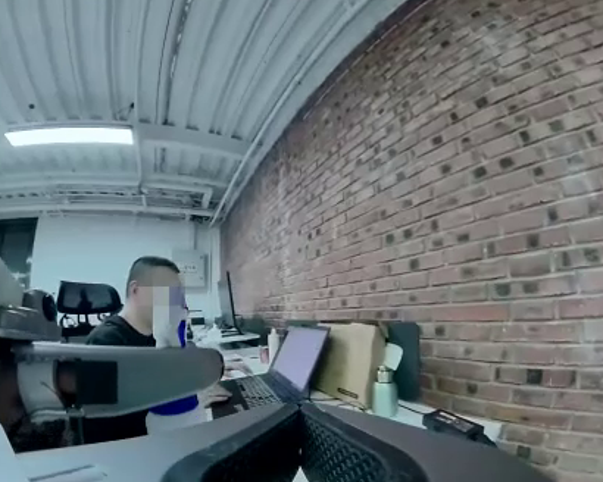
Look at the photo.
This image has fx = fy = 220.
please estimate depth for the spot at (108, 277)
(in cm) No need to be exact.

It's about 254 cm away.

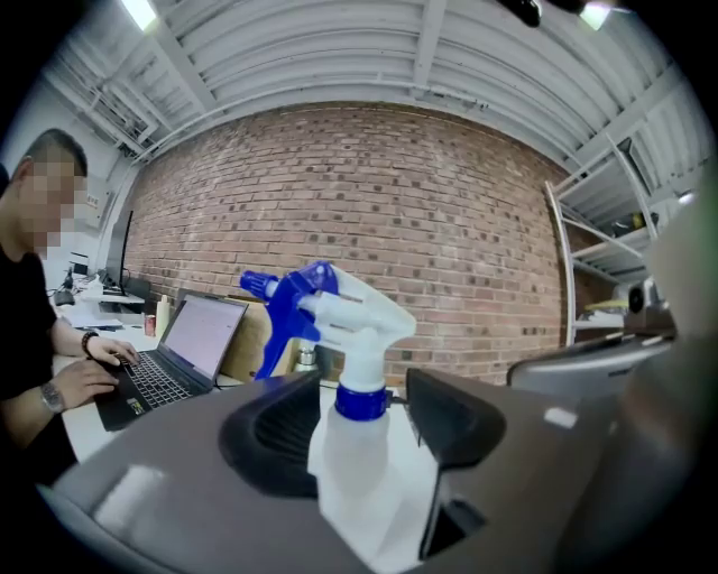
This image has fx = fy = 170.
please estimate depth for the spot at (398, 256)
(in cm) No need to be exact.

It's about 70 cm away.

